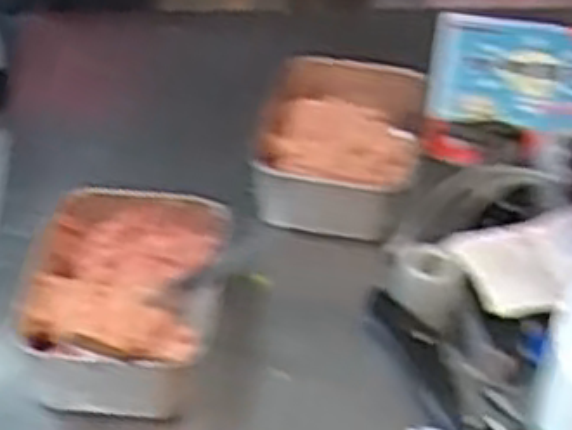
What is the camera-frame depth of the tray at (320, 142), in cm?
100.0
